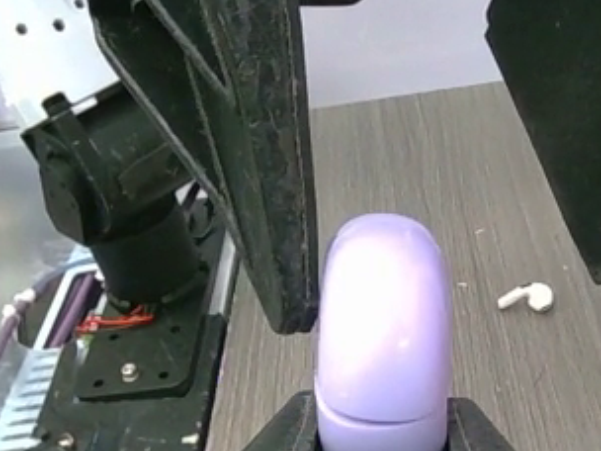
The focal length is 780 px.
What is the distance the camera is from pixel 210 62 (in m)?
0.133

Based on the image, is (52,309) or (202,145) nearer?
(202,145)

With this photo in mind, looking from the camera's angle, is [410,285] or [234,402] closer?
[410,285]

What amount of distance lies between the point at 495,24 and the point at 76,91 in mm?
296

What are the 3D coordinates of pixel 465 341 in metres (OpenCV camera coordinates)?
(0.096, 0.067, 0.440)

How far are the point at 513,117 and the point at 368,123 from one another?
123 mm

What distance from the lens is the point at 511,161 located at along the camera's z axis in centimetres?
58.5

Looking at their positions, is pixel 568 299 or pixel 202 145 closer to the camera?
pixel 202 145

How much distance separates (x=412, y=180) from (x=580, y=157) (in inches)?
17.30

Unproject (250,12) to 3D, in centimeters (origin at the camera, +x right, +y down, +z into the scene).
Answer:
(-0.7, -3.0, 11.6)

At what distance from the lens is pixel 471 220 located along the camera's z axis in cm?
53.4

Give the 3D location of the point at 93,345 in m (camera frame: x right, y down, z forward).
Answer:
(-0.128, 0.076, 0.498)

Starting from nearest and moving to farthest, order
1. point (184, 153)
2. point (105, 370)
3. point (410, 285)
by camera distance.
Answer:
point (410, 285) → point (184, 153) → point (105, 370)

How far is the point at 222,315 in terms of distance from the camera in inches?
19.95

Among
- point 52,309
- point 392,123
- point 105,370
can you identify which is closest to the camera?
point 105,370

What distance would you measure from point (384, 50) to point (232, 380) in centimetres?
40.3

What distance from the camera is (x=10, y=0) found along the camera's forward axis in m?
0.418

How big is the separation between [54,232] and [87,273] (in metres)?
0.077

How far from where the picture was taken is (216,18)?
0.117m

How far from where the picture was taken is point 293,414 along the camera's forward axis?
13.0cm

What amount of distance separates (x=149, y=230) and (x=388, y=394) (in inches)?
15.43

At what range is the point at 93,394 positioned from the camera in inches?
18.14

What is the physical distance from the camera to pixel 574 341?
1.379 ft
